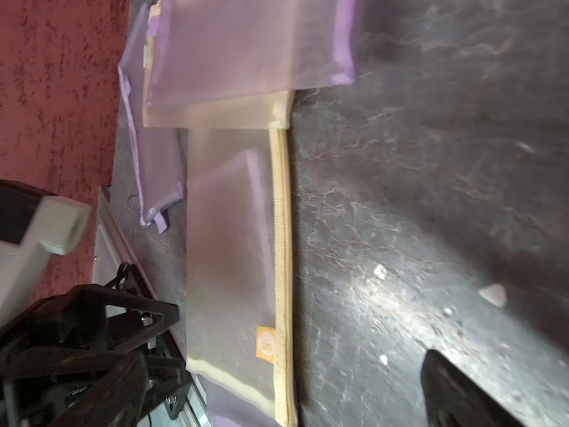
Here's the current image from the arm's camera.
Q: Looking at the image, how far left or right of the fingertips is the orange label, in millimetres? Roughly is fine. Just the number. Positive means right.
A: -9
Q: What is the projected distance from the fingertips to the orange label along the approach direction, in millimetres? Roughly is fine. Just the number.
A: 74
